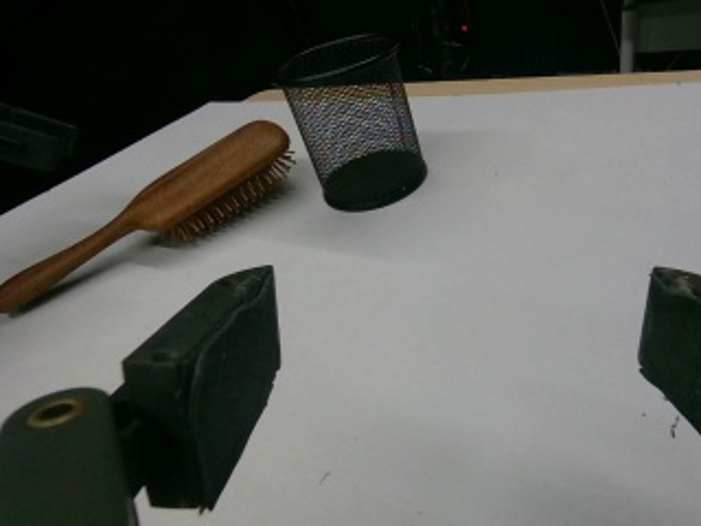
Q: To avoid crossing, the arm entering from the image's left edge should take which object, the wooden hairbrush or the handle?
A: the handle
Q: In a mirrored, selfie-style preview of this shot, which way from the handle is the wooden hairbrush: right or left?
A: left
